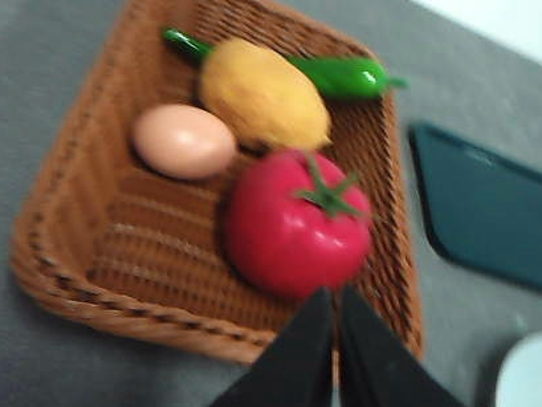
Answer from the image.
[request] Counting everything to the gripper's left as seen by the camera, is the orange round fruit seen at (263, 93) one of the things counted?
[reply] yes
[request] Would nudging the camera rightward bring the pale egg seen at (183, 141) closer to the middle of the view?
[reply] no
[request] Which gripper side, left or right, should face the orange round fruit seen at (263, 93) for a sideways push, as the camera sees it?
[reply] left
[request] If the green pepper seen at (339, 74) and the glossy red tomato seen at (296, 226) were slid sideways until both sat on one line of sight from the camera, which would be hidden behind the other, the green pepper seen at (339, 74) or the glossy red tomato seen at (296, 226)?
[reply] the green pepper
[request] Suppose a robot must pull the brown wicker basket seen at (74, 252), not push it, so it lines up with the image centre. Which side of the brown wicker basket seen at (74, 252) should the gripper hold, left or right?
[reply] right
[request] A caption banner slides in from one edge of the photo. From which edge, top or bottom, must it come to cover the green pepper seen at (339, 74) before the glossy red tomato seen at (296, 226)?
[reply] top
